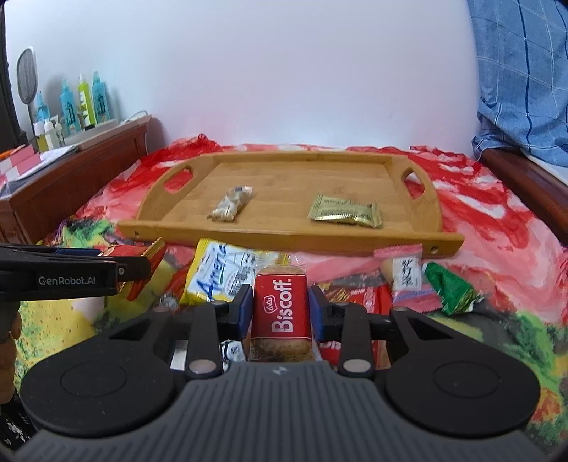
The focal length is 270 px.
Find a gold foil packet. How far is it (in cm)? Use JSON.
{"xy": [326, 209], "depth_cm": 27.9}
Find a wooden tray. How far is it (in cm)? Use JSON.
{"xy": [287, 182], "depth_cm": 38.1}
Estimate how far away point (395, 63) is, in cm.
52.6
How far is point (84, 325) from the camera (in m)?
0.19
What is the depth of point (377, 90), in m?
0.58
